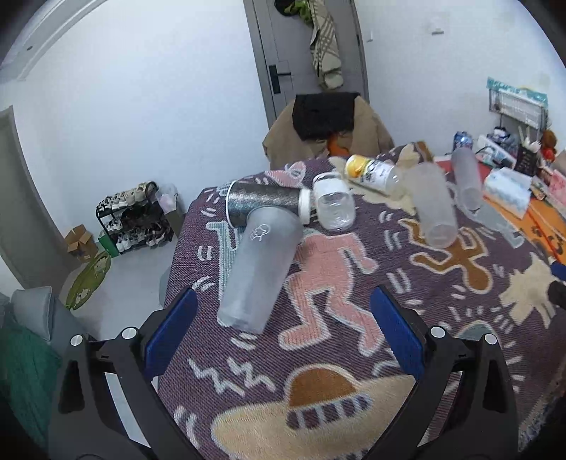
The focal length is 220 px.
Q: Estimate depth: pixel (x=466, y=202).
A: 333 mm
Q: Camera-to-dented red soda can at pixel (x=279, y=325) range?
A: I don't see the dented red soda can anywhere in the frame.
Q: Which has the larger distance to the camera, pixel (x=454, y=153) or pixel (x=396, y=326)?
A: pixel (x=454, y=153)
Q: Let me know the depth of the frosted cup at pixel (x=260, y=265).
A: 256 mm
